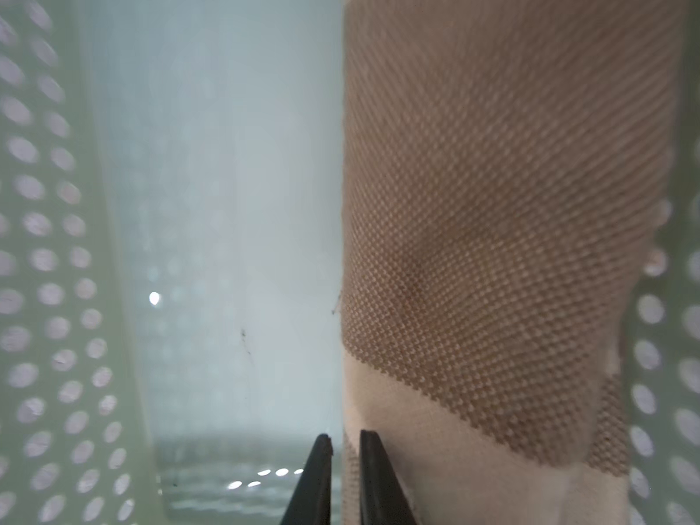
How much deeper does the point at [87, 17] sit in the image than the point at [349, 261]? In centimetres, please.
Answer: 5.5 cm
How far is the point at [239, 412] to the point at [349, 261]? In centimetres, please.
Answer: 12.4 cm
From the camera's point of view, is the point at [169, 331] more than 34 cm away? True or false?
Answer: False
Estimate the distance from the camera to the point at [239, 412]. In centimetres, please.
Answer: 17.1 cm
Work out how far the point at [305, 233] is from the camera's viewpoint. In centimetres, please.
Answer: 15.3 cm
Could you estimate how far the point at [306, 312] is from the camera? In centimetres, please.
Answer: 15.8 cm
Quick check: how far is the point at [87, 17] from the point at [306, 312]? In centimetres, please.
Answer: 18.8 cm
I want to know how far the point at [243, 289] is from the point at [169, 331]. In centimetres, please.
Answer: 5.4 cm
